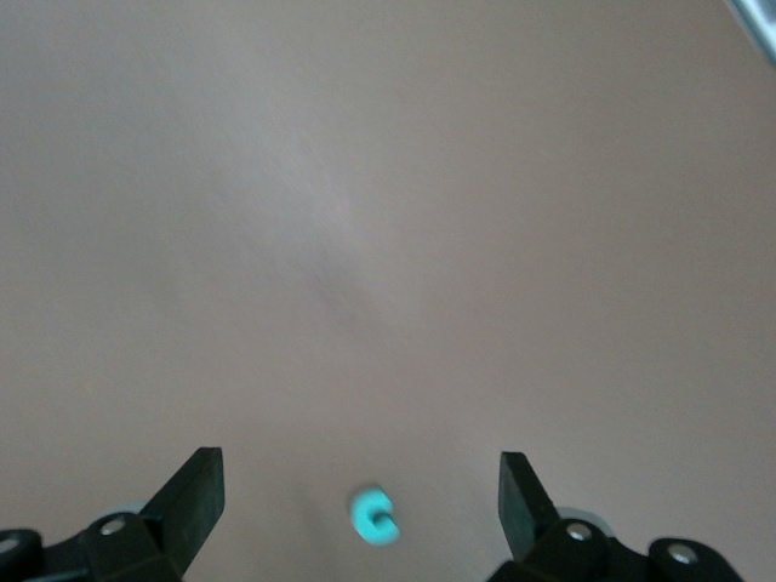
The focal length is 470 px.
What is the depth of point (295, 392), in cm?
26.8
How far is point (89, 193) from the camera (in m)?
0.27
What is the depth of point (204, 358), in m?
0.27
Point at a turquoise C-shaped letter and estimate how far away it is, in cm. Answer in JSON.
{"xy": [372, 512], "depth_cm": 26.0}
